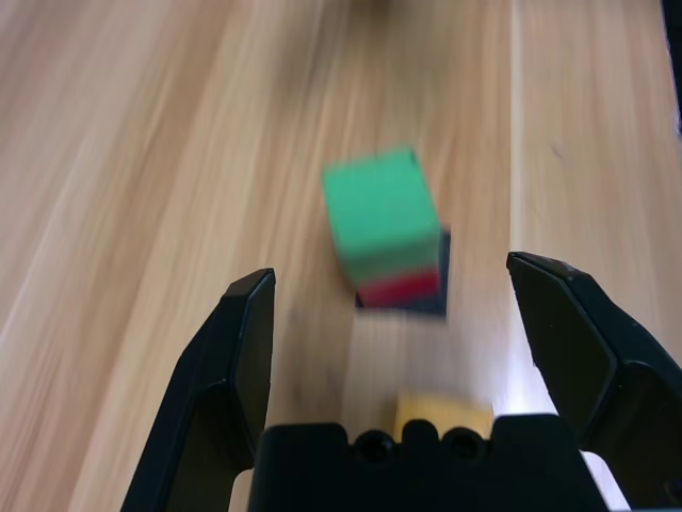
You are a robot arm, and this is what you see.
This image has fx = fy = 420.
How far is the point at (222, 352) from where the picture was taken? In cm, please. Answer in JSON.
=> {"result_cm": 8}
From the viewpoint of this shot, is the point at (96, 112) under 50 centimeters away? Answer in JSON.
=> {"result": true}
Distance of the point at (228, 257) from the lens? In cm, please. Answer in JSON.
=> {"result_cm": 26}
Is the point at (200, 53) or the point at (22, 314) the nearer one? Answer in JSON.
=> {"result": "point at (22, 314)"}
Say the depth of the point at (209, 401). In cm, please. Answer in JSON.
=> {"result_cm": 8}
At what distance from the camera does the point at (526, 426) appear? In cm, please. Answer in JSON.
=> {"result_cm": 6}
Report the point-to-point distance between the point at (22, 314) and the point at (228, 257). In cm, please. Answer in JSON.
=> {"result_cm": 14}
